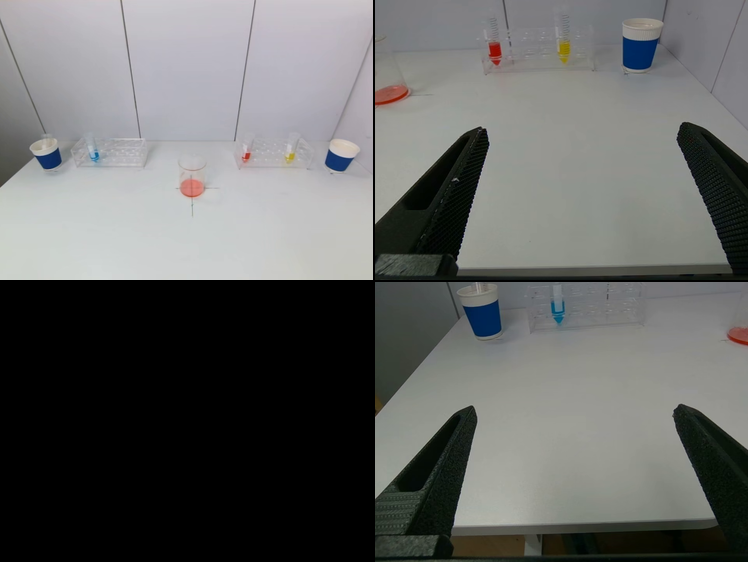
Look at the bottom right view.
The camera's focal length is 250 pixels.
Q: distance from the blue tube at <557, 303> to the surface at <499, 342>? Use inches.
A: Roughly 5.7 inches in a straight line.
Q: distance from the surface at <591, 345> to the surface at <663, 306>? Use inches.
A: Roughly 10.4 inches in a straight line.
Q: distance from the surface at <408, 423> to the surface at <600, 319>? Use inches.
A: Roughly 16.5 inches in a straight line.
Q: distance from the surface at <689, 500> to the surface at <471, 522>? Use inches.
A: Roughly 7.7 inches in a straight line.
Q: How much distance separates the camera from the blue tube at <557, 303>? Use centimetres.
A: It's 51.2 centimetres away.
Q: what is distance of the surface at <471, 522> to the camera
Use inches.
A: The surface at <471, 522> sits about 8.8 inches away.
